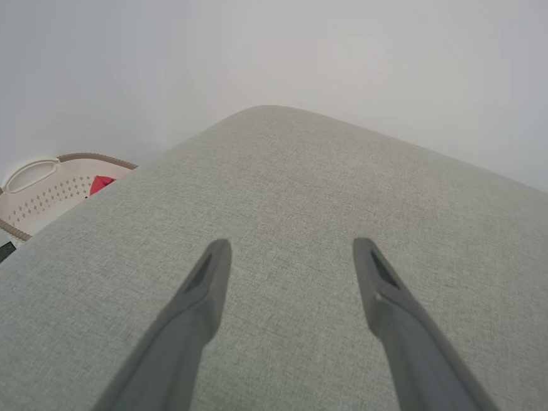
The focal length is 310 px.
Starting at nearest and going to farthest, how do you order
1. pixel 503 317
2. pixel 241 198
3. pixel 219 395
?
pixel 219 395, pixel 503 317, pixel 241 198

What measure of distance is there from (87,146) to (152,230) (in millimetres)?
602

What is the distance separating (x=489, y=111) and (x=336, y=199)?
46.1 cm

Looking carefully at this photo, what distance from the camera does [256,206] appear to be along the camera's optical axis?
28.0cm

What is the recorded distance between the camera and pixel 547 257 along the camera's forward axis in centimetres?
27.3

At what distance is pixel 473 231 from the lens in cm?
28.9

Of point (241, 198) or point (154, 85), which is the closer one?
point (241, 198)

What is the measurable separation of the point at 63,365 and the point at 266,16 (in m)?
0.681

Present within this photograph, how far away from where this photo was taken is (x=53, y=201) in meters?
0.679

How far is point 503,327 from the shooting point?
207 mm

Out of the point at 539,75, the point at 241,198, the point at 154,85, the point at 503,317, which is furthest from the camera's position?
the point at 154,85

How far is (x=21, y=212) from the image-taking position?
615 millimetres

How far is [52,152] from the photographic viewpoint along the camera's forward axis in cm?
65.2

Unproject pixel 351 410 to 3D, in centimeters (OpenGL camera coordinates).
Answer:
(4.3, -11.6, -16.3)

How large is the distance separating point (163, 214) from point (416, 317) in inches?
9.01

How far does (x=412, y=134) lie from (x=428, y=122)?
0.124 feet

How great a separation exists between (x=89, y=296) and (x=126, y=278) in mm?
23

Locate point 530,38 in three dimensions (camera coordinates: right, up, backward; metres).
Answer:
(0.424, 0.280, -0.471)

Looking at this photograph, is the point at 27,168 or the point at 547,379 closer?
the point at 547,379

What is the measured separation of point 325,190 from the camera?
313 mm

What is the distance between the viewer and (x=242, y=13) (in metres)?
0.659

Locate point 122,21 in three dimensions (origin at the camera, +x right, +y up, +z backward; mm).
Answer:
(-318, 389, -669)

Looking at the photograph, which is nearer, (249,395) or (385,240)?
(249,395)
